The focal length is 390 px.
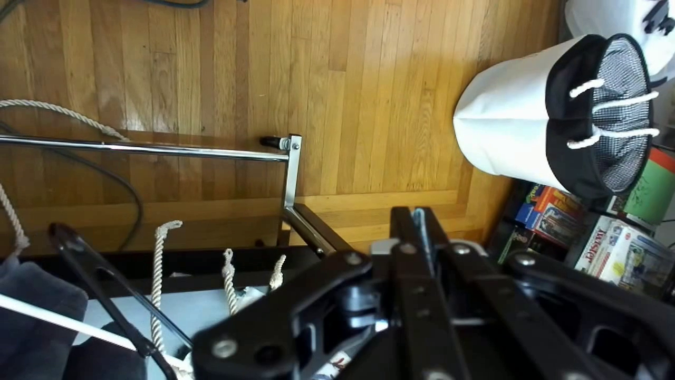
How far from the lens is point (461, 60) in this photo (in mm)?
1177

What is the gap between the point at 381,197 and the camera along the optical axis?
1162 mm

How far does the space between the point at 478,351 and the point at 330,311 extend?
0.04 meters

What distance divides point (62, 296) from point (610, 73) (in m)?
1.16

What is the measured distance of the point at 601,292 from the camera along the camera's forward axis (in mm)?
105

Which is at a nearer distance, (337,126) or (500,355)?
(500,355)

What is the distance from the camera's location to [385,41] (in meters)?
1.06

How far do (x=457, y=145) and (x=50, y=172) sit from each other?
107.8 cm

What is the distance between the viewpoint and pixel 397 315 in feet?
0.30

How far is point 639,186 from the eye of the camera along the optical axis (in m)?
1.15

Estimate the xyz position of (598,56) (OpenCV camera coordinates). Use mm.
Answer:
(568, -297, 852)

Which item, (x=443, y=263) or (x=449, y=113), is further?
(x=449, y=113)

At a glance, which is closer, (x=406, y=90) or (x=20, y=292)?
(x=20, y=292)

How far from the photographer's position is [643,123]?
1.00 meters

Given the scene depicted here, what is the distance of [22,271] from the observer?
1.222 feet

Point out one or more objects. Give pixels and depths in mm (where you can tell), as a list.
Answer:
- dark hanger (79, 253)
- white basket (506, 116): 1021 mm

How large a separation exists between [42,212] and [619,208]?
1502mm

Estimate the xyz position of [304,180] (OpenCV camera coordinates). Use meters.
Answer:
(-0.099, -0.030, 1.046)
